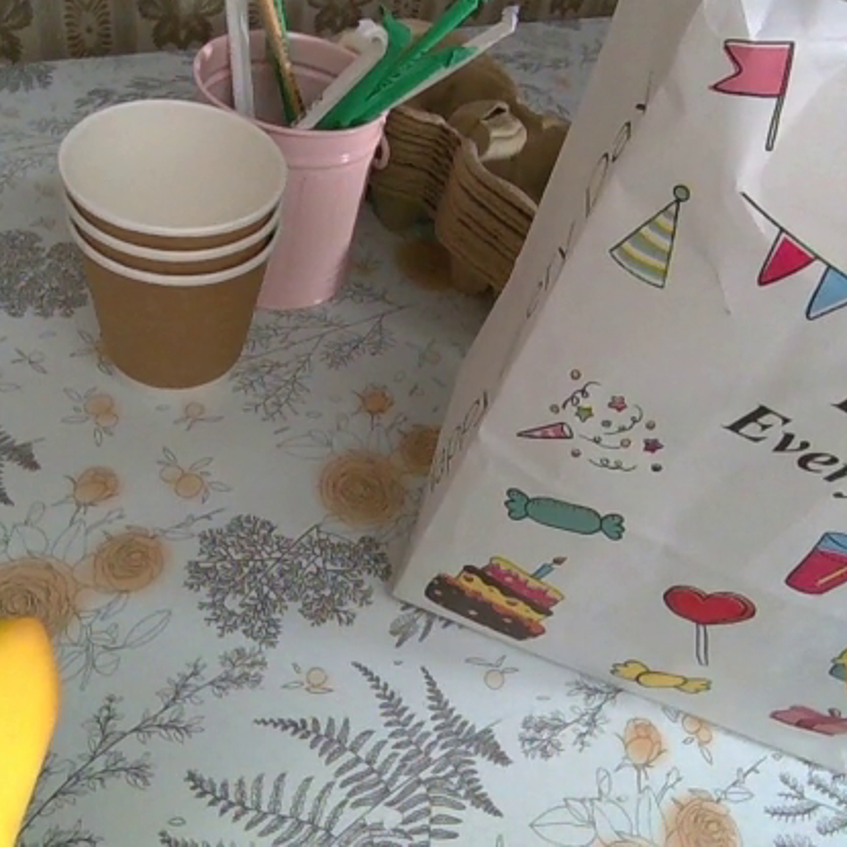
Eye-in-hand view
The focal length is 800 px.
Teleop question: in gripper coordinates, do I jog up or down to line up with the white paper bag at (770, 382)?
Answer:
Down
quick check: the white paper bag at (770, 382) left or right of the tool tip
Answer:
Right
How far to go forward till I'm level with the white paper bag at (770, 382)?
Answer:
Approx. 11.2 centimeters
